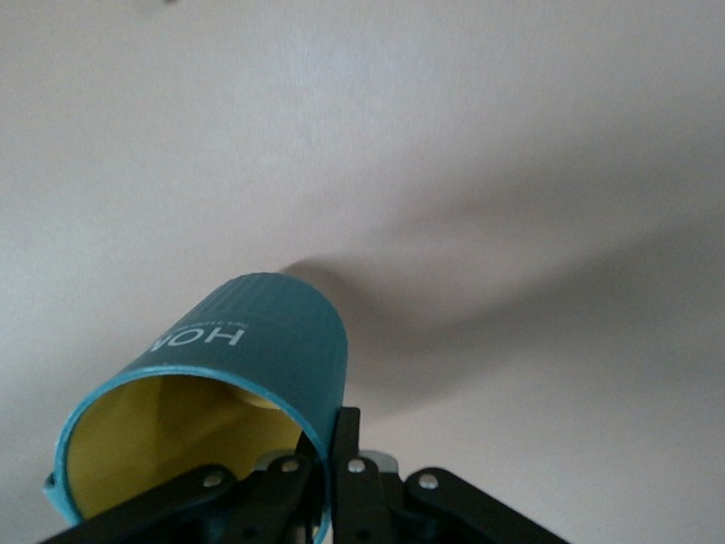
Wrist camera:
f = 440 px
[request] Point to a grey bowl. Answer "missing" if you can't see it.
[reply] missing
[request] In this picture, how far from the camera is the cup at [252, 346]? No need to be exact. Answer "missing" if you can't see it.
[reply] Approx. 0.13 meters.
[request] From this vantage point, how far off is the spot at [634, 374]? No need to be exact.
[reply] Approx. 0.23 meters.
